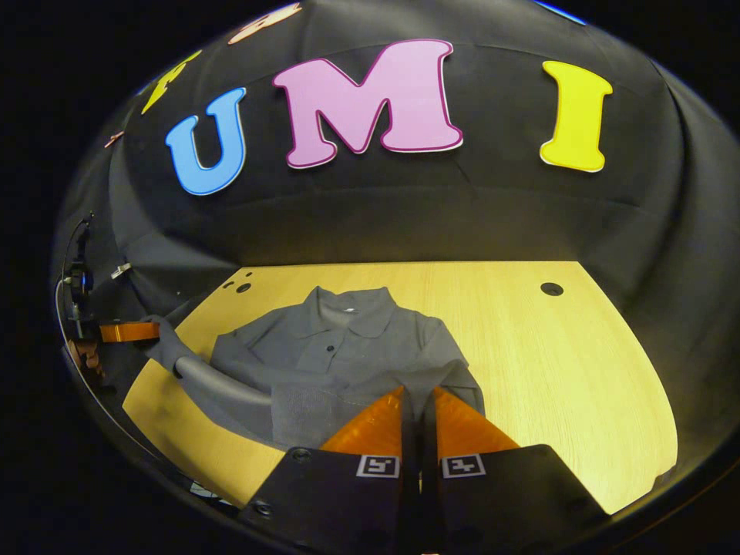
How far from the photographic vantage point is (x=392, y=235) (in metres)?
0.578

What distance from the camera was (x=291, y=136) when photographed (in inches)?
16.67

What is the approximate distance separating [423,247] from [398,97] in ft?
1.284

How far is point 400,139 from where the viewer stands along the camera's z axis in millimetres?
393

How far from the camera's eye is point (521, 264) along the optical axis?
51.9cm

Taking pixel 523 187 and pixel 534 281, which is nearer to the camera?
pixel 523 187

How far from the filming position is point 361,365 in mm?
333

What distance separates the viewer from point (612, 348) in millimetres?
236

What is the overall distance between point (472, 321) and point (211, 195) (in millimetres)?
736

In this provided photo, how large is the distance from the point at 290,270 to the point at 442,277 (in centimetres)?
44.9

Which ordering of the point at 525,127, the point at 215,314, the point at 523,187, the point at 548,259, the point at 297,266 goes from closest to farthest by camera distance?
the point at 525,127, the point at 523,187, the point at 548,259, the point at 215,314, the point at 297,266

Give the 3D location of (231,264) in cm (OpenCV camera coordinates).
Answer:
(-50.4, -5.4, 79.5)

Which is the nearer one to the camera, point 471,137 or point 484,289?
point 471,137

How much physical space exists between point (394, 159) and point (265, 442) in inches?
21.71

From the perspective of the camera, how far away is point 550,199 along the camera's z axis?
1.293 ft

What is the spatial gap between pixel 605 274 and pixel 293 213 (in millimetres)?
840

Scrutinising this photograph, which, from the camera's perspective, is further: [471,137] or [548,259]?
[548,259]

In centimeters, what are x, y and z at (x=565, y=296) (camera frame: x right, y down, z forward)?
(38.8, 4.1, 38.2)

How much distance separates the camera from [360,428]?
0.096 metres

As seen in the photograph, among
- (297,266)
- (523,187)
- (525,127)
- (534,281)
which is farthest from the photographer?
(297,266)

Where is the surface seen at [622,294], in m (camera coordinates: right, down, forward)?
(0.674, 0.046, 0.403)

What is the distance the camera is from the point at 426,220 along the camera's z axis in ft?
1.722

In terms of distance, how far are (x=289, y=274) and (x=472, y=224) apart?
0.523 meters
